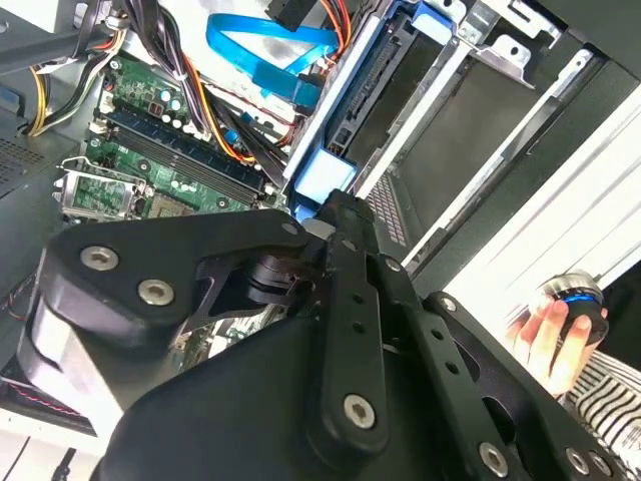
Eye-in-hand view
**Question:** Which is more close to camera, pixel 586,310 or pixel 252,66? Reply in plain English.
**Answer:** When pixel 586,310 and pixel 252,66 are compared by distance to the camera, the closer is pixel 252,66.

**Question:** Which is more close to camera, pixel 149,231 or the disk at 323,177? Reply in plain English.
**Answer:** When pixel 149,231 and the disk at 323,177 are compared by distance to the camera, the closer is pixel 149,231.

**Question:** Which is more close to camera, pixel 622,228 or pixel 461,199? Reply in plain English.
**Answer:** When pixel 622,228 and pixel 461,199 are compared by distance to the camera, the closer is pixel 461,199.

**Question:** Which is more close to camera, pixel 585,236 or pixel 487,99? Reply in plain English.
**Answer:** When pixel 585,236 and pixel 487,99 are compared by distance to the camera, the closer is pixel 487,99.

